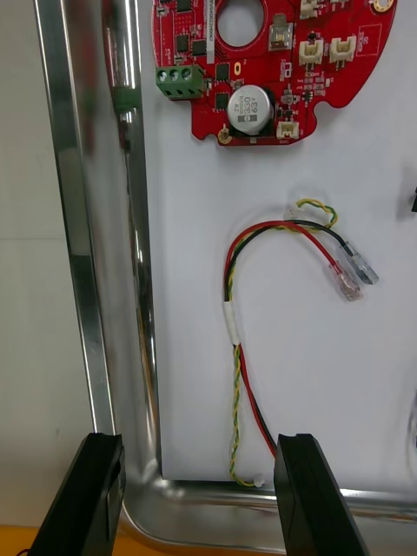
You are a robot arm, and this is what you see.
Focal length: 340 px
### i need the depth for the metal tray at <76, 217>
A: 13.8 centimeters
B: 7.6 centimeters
A: 13.8 centimeters

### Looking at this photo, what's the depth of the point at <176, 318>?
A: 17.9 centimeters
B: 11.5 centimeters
A: 17.9 centimeters

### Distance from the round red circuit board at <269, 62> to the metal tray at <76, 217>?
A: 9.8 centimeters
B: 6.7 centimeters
A: 9.8 centimeters

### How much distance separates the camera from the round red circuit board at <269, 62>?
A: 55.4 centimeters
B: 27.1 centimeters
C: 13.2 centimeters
C: 13.2 centimeters

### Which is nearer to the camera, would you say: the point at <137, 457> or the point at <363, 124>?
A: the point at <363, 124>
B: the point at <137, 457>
A: the point at <363, 124>

